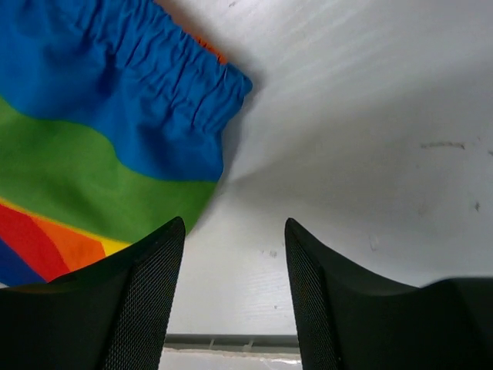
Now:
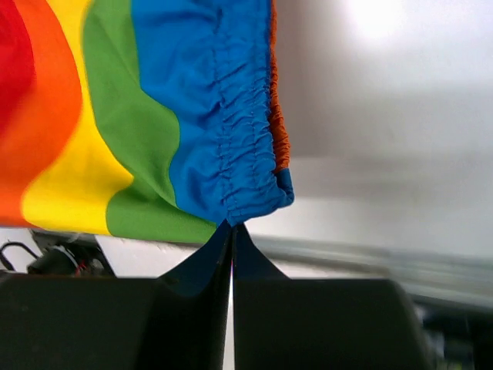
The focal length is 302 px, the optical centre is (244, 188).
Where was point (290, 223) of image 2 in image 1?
[264, 322]
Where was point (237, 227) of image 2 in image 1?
on the gripper
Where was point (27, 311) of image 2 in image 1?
on the gripper
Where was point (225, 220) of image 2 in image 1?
on the gripper
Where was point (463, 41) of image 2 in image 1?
[326, 154]
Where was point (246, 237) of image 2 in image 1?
on the gripper
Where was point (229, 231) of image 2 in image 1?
on the gripper
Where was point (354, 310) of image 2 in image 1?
on the gripper
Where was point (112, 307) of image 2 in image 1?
on the gripper
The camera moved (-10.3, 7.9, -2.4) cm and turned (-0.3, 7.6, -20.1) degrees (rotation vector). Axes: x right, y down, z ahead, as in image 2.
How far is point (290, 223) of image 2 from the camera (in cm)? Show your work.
Same point in image 1: (264, 322)
Lens distortion: small
Corrected for the turn = (264, 322) rotated by (0.3, -7.6, 20.1) degrees = (177, 313)
Disparity in x = 177 - 290 = -113 px
Pixels from centre = 177 - 244 = -67 px
Depth = (focal length * move right - pixels from centre * move ahead) / disparity = (302 * (-10.3) - (-67) * (-2.4)) / (-113) = (-3110.6 - 160.8) / (-113) = -3271.4 / (-113) = 29.0 cm
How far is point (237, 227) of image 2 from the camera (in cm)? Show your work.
Same point in image 1: it moves with the camera, so can't triangulate
Estimated depth: about 12.9 cm
